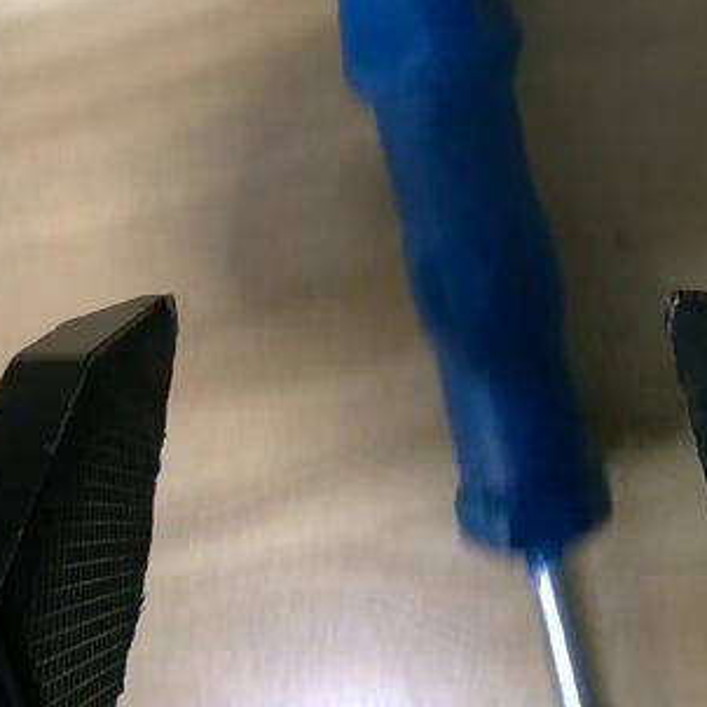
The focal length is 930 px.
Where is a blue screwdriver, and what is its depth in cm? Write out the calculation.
Pixel: (462, 307)
Opposite edges: (423, 321), (563, 293)
Span in the image = sqrt((563 - 423)^2 + (321 - 293)^2) = 143 px
Real span ≈ 1.7 cm
Distance from the camera = focal length * real span / span in the image = 930 * 1.7 / 143 = 11.1 cm
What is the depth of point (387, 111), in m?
0.118
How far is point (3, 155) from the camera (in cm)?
14.1
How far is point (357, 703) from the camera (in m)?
0.123
